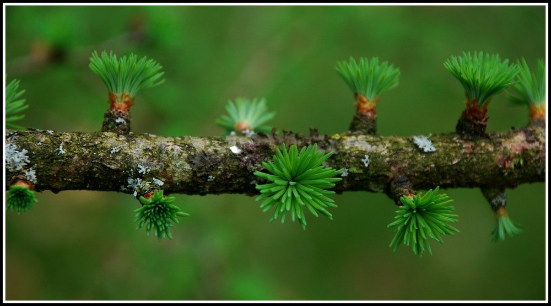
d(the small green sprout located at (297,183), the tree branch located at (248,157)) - 1.6 cm
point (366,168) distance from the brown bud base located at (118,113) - 6.5 cm
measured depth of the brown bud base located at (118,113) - 14.9 cm
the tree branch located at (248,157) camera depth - 14.7 cm
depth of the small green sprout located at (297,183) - 13.9 cm
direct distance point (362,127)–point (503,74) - 3.9 cm
